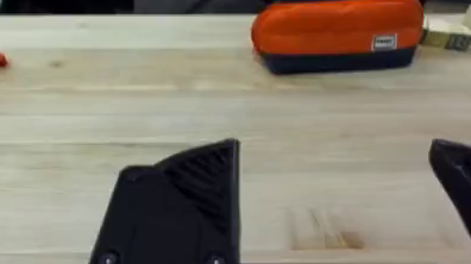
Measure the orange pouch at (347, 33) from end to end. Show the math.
Real size ≈ 23.4 cm
Edge pixels: (252, 41), (422, 28)
Size in the image = √((422 - 252)² + (41 - 28)²) = 170 px
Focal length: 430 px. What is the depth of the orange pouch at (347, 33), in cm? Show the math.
Depth = focal length · real size / size in the image = 430 · 23.4 / 170 = 59.2 cm
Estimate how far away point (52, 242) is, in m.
0.433
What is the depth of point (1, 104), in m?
0.569
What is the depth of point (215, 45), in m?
0.659
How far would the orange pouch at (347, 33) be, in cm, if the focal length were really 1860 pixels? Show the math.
Depth = focal length · real size / size in the image = 1860 · 23.4 / 170 = 256.0 cm
